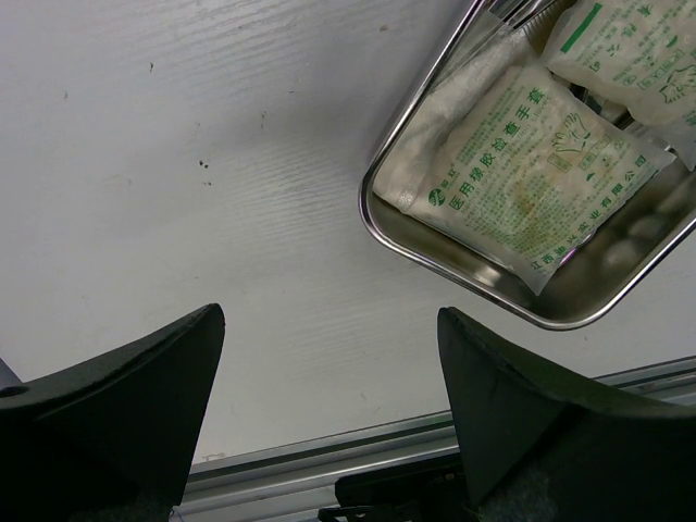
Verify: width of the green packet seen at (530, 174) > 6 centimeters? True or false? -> true
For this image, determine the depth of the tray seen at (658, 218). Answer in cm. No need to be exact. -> 22
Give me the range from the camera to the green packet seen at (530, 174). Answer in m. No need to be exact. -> 0.21
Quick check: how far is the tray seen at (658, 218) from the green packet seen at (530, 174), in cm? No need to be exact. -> 8
